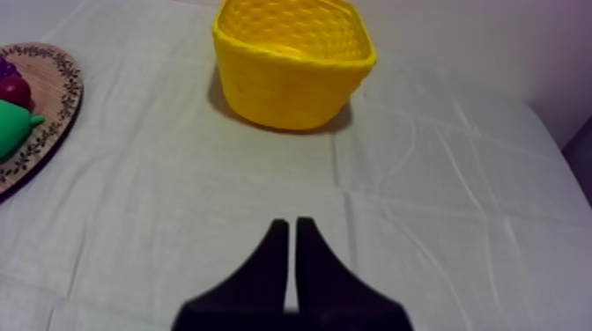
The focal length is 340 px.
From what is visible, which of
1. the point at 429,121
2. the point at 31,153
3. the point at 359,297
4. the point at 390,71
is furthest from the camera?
the point at 390,71

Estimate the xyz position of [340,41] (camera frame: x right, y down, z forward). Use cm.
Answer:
(4.9, -17.8, 46.3)

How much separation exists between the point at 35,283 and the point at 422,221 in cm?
38.3

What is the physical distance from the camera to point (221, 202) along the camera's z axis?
308 millimetres

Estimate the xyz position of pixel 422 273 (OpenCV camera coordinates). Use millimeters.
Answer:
(115, 106, 314)

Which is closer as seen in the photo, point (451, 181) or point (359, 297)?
point (359, 297)

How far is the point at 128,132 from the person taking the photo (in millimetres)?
330

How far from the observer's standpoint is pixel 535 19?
565mm

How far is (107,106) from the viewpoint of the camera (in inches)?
13.58

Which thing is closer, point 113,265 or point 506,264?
point 113,265

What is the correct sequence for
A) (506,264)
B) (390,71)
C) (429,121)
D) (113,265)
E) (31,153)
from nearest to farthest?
1. (113,265)
2. (31,153)
3. (506,264)
4. (429,121)
5. (390,71)

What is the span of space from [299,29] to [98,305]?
0.448 metres

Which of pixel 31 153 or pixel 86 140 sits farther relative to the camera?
pixel 86 140

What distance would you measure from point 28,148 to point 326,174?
323mm

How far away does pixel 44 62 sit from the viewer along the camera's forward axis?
1.140 ft

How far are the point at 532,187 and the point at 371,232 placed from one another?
0.342 meters

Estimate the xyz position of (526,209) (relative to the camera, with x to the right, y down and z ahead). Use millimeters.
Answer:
(328, 64, 431)

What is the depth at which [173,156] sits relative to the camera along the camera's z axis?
0.327 meters

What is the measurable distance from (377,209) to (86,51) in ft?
1.463

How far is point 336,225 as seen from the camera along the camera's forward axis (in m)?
0.327

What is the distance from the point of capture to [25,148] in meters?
0.263

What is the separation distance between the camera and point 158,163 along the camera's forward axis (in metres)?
0.316

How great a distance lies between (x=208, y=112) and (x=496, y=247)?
0.382 meters
